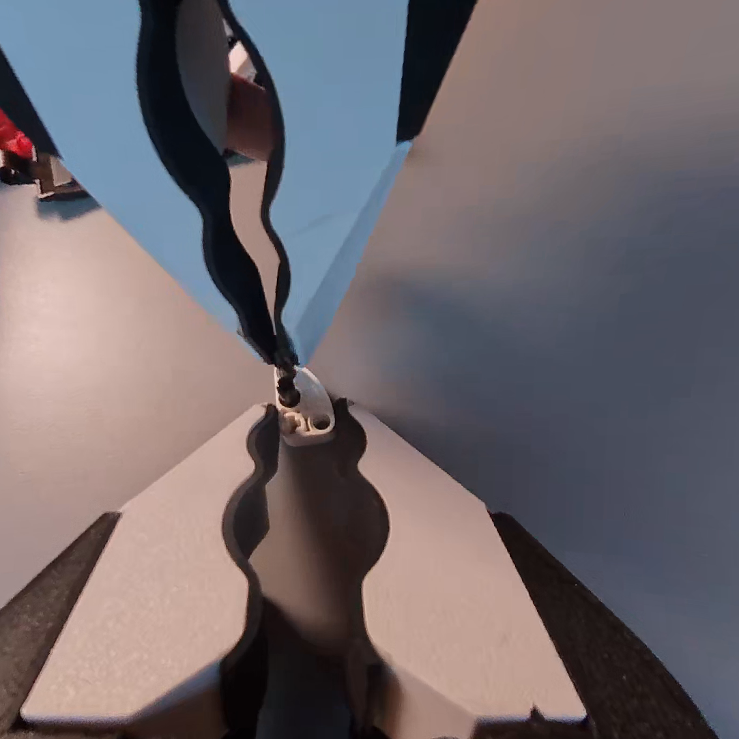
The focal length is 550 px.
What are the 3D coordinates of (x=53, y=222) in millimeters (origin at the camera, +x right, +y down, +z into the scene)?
(-110, -48, 188)

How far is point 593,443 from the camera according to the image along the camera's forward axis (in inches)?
6.02

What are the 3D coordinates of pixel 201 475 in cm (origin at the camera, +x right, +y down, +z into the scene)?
(-3.2, 2.1, 9.9)

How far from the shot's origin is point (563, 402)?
0.519ft

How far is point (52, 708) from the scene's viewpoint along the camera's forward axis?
5.4 centimetres

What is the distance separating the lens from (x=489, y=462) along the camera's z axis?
15.1 centimetres

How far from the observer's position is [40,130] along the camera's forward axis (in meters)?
0.094

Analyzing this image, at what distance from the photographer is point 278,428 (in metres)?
0.146

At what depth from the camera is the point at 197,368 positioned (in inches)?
6.44

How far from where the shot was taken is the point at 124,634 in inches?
2.55

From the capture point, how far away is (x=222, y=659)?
0.205ft

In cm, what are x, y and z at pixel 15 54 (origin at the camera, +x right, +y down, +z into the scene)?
(-5.4, -4.6, 8.6)
